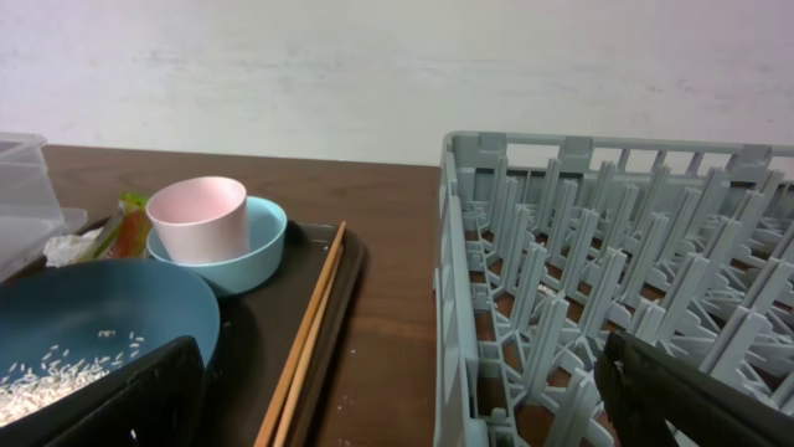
In the image, the sideways direction toward the grey lattice dishwasher rack at <583, 250> for the gripper is right.
In this photo, the way the grey lattice dishwasher rack at <583, 250> must go, left or right, to reach the pale pink cup at <189, 212> is left.
Horizontal move in the image needed to bring the grey lattice dishwasher rack at <583, 250> to the black tray at <263, 314>: left.
The vertical direction in the picture that takes the pale pink cup at <189, 212> to the black tray at <263, 314> is down.
